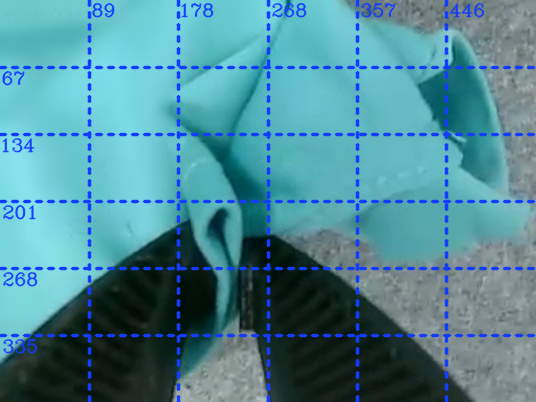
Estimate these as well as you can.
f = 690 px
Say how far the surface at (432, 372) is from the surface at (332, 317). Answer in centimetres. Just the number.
1.8
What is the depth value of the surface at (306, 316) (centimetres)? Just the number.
10.9
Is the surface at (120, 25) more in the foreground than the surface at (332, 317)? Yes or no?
no
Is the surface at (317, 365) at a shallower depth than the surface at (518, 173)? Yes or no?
yes
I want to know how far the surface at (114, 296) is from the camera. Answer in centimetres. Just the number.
11.0
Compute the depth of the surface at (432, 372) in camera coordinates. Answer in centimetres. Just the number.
9.5
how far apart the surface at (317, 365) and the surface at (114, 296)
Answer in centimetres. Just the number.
3.4
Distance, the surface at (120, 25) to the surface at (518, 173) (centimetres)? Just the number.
15.1
